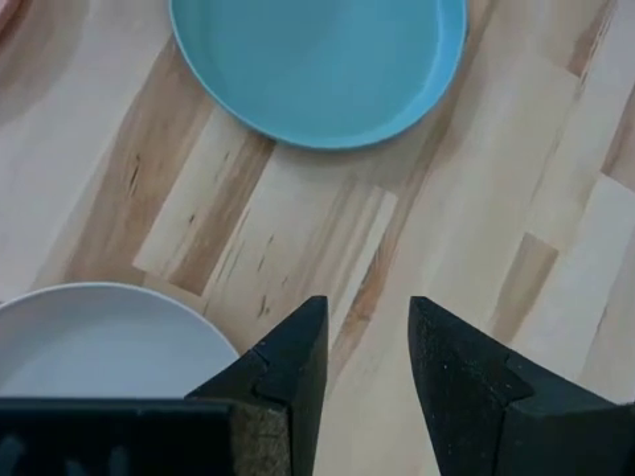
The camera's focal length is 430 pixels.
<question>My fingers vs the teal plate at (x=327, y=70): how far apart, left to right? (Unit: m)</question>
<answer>Looks like 0.016 meters left.</answer>
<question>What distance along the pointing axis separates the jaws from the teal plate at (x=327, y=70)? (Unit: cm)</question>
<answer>That'd be 20.7 centimeters.</answer>
